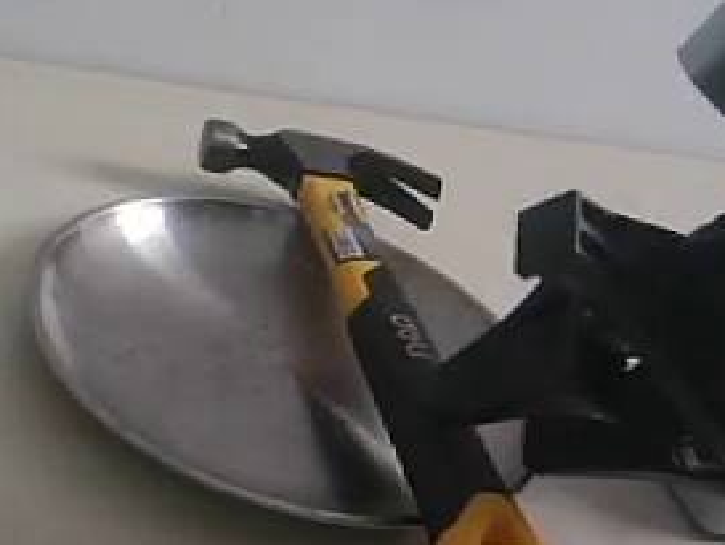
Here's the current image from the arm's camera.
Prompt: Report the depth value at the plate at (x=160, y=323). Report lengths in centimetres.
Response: 49.7 cm

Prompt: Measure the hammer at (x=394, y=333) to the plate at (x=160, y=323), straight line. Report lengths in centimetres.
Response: 9.2 cm

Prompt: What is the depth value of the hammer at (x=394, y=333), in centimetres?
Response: 47.2 cm

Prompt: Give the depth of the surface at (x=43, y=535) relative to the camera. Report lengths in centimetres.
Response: 38.5 cm

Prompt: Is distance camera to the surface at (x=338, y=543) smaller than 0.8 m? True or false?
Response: True

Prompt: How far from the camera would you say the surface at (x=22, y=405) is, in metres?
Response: 0.434 m

